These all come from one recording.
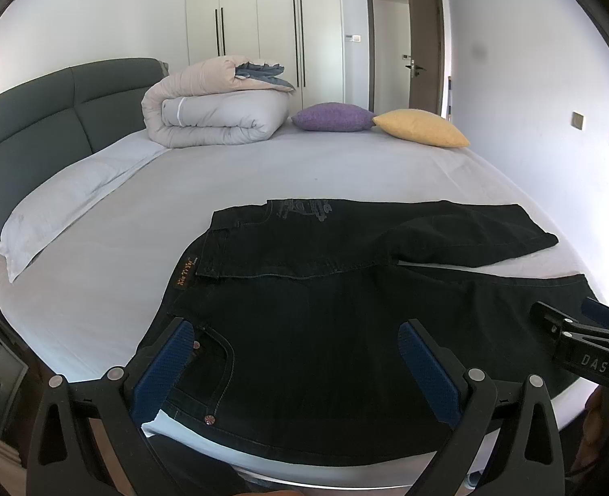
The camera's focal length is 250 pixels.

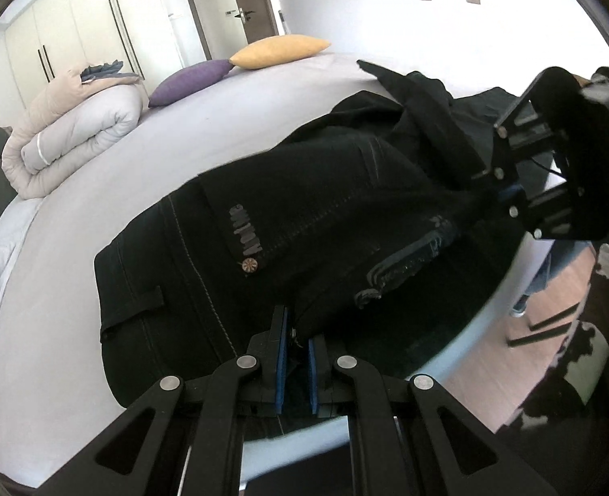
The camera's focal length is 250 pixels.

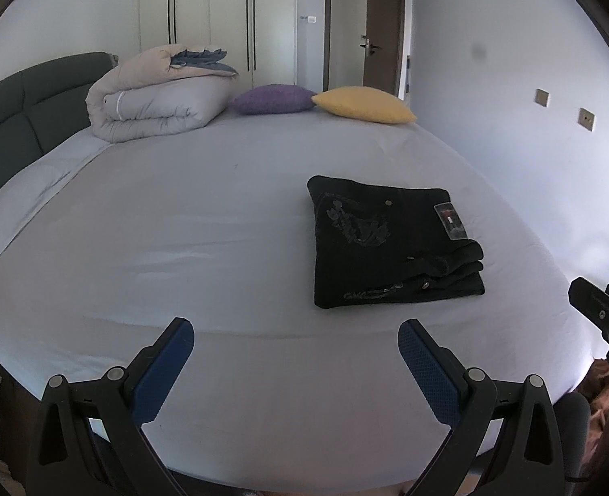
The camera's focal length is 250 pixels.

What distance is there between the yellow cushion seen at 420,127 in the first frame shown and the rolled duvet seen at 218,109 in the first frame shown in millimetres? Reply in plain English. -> Estimated: 1038mm.
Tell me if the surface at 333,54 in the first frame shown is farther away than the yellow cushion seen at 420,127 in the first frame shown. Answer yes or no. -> yes
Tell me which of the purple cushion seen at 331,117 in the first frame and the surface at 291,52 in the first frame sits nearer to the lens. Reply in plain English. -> The purple cushion seen at 331,117 in the first frame is in front.
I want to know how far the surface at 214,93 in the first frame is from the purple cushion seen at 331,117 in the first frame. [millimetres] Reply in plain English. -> Roughly 660mm.
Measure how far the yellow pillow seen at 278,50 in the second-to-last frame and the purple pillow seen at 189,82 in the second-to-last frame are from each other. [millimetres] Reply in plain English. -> Looks like 419mm.
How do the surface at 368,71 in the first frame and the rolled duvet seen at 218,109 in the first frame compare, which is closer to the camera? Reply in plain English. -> Going with the rolled duvet seen at 218,109 in the first frame.
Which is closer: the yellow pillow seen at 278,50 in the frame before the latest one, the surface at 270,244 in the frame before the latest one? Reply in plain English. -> The surface at 270,244 in the frame before the latest one is the nearer one.
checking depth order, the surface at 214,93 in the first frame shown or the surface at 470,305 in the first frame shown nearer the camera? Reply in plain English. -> The surface at 470,305 in the first frame shown is the nearer one.
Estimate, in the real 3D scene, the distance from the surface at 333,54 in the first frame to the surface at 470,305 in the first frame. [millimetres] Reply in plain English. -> 3473mm
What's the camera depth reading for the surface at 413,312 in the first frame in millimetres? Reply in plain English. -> It's 332mm away.
